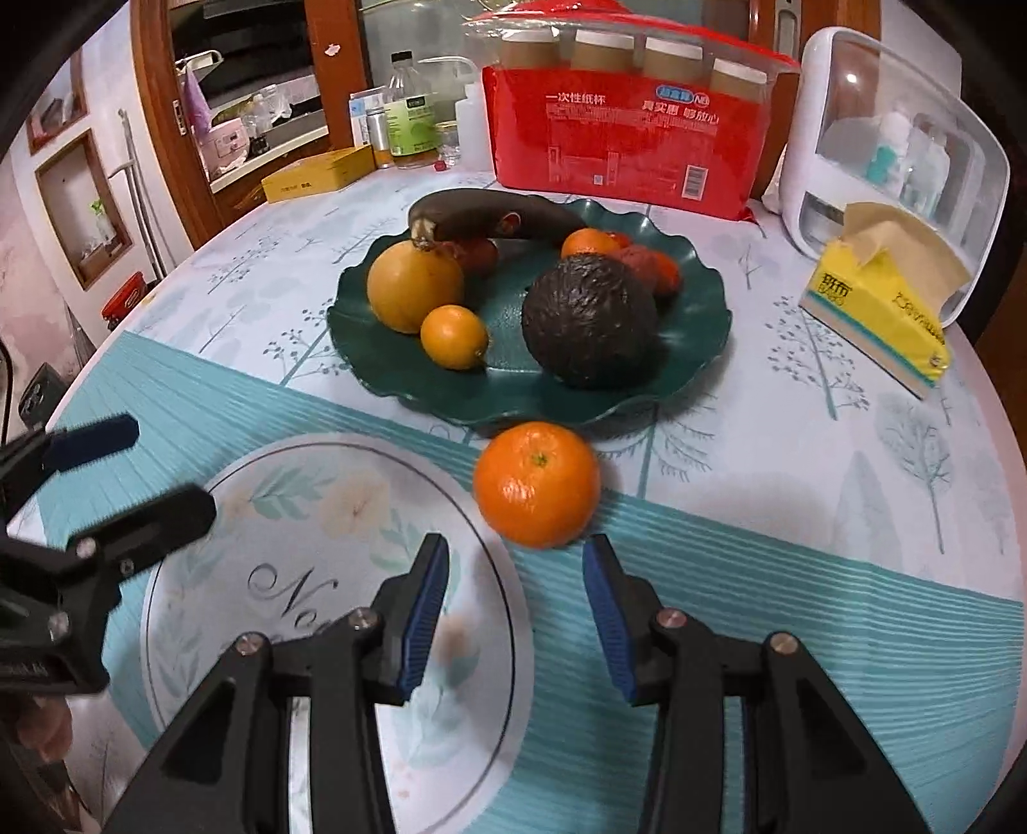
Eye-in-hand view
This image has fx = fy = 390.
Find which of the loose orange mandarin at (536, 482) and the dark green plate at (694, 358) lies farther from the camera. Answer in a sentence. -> Checking the loose orange mandarin at (536, 482) against the dark green plate at (694, 358), the farther from the camera turns out to be the dark green plate.
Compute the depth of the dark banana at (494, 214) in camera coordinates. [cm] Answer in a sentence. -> The dark banana at (494, 214) appears at a camera distance of 22 cm.
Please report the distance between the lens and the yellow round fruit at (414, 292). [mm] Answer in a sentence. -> The range from the camera to the yellow round fruit at (414, 292) is 187 mm.
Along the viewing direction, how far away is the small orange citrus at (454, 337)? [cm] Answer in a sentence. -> The small orange citrus at (454, 337) is at a depth of 18 cm.
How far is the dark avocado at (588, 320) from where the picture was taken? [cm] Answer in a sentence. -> The dark avocado at (588, 320) sits 15 cm from the camera.
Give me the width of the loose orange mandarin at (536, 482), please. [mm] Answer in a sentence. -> To grasp the loose orange mandarin at (536, 482), the gripper must open about 44 mm.
